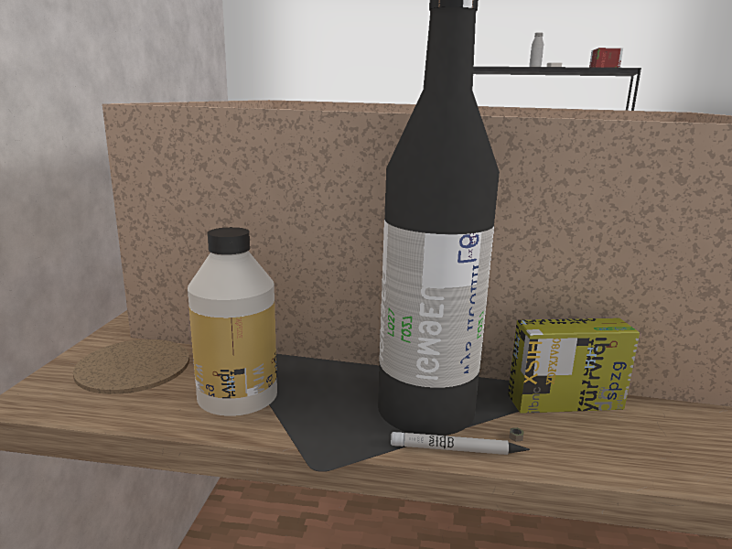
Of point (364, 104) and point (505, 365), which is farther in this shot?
point (364, 104)

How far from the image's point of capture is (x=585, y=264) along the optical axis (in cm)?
43.2

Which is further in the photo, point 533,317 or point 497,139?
point 533,317

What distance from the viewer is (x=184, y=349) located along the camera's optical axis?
0.507m

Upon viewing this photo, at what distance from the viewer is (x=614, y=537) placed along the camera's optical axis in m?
1.398

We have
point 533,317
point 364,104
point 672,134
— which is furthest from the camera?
point 364,104

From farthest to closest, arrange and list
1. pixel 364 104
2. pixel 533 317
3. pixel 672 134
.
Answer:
pixel 364 104
pixel 533 317
pixel 672 134

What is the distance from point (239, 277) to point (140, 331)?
201mm

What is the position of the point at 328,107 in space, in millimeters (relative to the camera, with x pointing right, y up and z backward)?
(-56, 250, -819)

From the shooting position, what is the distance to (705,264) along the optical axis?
414 mm

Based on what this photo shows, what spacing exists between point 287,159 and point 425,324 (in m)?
0.186

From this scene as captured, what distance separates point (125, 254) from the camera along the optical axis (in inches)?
20.09

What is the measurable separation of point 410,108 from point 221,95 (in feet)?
2.566

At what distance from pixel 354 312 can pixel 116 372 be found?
8.21 inches

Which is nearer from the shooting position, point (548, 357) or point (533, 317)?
point (548, 357)

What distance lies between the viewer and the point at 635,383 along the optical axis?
1.488ft

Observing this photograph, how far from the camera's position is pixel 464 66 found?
1.108 ft

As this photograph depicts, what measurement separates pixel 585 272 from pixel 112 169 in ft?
1.357

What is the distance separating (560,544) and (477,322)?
4.109 feet

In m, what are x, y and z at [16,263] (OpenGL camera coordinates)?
(-0.486, 0.015, -0.758)

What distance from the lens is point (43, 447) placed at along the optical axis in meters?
0.404

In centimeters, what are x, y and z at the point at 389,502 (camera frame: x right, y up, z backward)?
(6.4, -62.6, -149.6)

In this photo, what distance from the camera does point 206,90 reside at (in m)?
1.315
